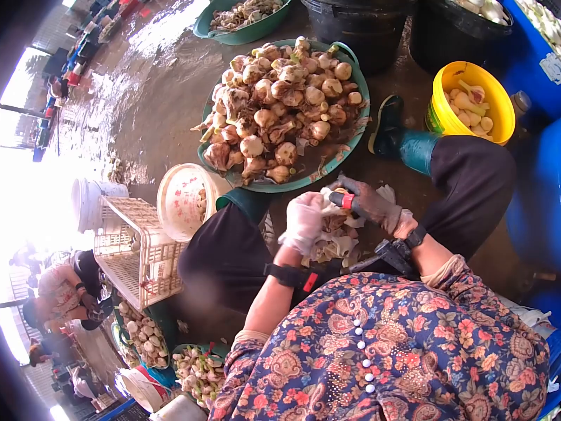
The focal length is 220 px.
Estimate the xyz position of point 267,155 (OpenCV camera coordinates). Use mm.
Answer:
(-40, -157, 611)

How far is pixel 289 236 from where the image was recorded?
0.38 metres

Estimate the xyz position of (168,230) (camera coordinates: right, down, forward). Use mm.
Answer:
(-382, 65, 661)

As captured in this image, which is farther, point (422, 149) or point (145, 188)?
point (145, 188)

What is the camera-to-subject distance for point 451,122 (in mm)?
380

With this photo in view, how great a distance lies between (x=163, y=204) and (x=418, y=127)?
3.100ft

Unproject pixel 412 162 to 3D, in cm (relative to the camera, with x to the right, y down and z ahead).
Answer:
(34.5, -13.2, 48.7)

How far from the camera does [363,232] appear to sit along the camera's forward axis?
665 mm

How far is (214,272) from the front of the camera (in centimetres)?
42.8

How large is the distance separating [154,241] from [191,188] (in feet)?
0.83

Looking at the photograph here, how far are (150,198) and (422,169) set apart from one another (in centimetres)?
123.7

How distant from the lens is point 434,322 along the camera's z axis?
137 millimetres

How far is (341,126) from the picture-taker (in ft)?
1.81

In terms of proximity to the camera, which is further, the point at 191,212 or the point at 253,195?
the point at 191,212

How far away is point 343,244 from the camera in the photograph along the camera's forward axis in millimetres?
661

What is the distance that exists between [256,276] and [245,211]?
0.19 metres

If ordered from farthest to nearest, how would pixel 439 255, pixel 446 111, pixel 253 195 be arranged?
pixel 253 195 → pixel 446 111 → pixel 439 255

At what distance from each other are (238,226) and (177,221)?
35.7 cm

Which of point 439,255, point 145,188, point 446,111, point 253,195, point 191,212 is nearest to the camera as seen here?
point 439,255

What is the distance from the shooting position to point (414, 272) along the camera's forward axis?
0.32 m

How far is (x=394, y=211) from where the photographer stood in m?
0.32

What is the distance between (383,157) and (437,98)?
0.940 feet

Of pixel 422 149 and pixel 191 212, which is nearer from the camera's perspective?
pixel 422 149
